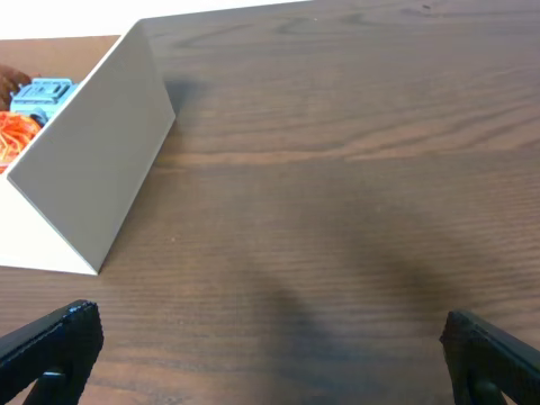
checking depth order, point (258, 366) or point (338, 172) nearer the camera?
=> Point (258, 366).
Looking from the camera, how much further away is point (422, 105) than point (201, 335)?
=> 123 millimetres.
Please estimate how far point (344, 218) lies from point (338, 172).
=> 48 millimetres.
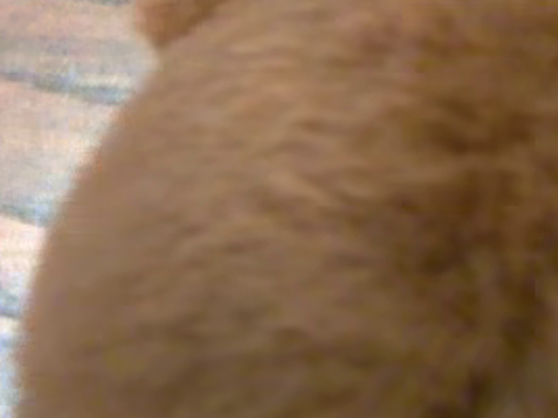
Looking from the camera, how much further away is point (5, 194) than point (332, 238)?
=> 62 millimetres.
Please estimate how far point (332, 238) lies from point (348, 315).
=> 8 millimetres.
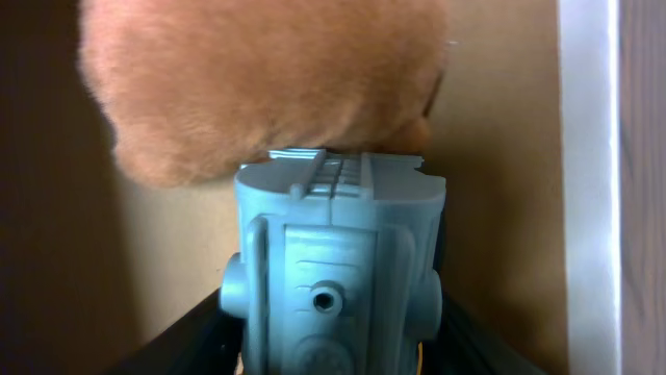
Please estimate how far point (85, 131) lies from point (138, 331).
=> 83 millimetres.
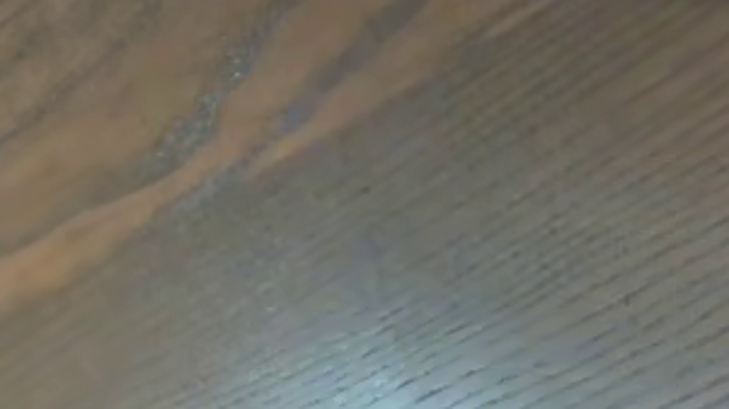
Please estimate how far point (15, 359) lies from point (139, 388).
=> 44 millimetres.
